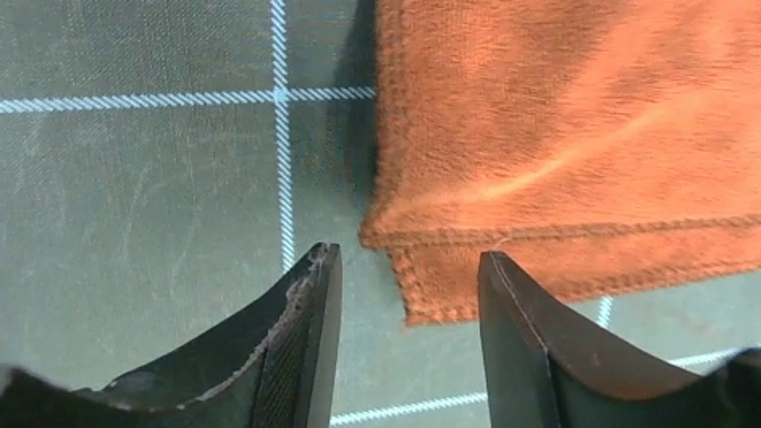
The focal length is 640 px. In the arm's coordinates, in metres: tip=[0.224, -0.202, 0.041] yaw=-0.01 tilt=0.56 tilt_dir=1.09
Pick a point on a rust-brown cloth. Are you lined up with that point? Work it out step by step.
Rust-brown cloth: pixel (660, 7)
Spot straight below the gripper: (383, 219)
Offset right in the picture ≈ 0.078 m
Offset up in the picture ≈ 0.054 m
Picture right, in the arm's axes = (cos(yaw), sin(yaw)) = (cos(-0.01), sin(-0.01)) = (1.000, -0.010)
Picture up, in the arm's axes = (-sin(yaw), cos(yaw)) = (0.010, 1.000)
Move = offset right * picture right + offset up * picture up = 0.078 * (1.000, -0.010) + 0.054 * (0.010, 1.000) = (0.079, 0.053) m
New position = tip + move = (0.224, -0.202) + (0.079, 0.053) = (0.303, -0.149) m
Distance to move = sqrt(0.079^2 + 0.053^2) = 0.095 m
Lined up (within 0.02 m)? 0.095 >= 0.02, so no
